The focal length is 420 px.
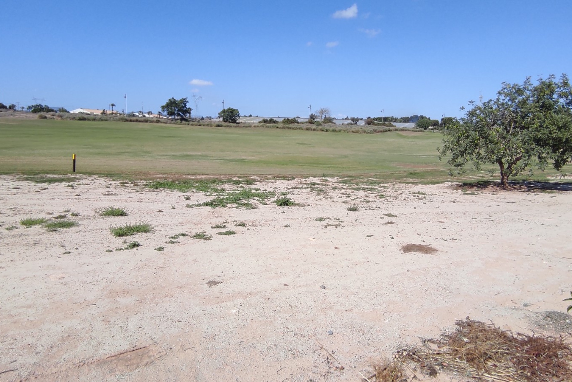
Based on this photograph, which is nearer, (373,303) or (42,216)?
(373,303)

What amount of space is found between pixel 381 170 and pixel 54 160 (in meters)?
21.9

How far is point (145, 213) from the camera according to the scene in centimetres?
1123

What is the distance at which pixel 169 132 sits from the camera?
71.6m

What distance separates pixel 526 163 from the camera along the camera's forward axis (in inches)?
717

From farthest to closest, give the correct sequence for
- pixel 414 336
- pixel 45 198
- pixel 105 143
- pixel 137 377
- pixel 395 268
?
pixel 105 143 > pixel 45 198 > pixel 395 268 > pixel 414 336 > pixel 137 377

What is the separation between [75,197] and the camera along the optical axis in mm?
13344

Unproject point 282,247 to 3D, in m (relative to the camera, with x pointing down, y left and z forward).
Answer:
(1.12, 0.07, 8.38)

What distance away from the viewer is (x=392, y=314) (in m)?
5.60

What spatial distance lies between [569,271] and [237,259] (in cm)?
591

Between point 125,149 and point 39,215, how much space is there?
31348mm

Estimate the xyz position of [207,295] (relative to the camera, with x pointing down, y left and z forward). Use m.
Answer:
(1.48, 1.12, 5.96)

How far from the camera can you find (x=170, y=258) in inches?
292

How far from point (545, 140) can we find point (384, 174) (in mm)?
9755

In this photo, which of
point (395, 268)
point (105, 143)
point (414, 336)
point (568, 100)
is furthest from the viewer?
point (105, 143)

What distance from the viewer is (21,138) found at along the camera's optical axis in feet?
152

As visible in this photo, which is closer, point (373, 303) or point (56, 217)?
point (373, 303)

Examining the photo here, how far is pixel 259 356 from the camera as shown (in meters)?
4.56

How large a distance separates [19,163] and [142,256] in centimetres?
2191

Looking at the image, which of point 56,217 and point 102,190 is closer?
point 56,217

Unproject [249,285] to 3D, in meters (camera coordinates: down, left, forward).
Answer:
(1.43, 0.55, 6.38)

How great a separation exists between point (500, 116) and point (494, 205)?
6.35 m

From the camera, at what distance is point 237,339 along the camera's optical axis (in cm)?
486
